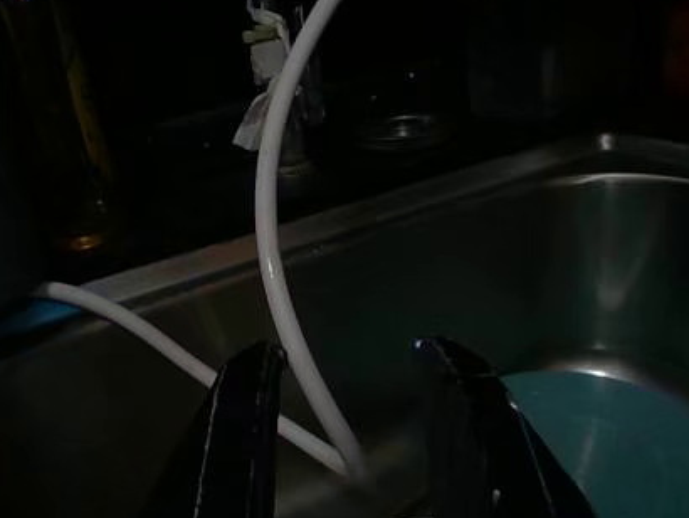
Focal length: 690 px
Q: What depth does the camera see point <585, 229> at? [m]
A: That's 0.555 meters.
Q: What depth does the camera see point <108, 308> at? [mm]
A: Depth: 408 millimeters.
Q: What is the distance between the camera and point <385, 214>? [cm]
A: It's roughly 49.1 centimeters from the lens.
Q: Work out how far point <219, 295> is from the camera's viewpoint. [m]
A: 0.441 meters from the camera.
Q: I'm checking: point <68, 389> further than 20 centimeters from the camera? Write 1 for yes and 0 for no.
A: 1
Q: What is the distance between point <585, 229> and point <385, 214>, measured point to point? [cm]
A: roughly 17.0 centimeters
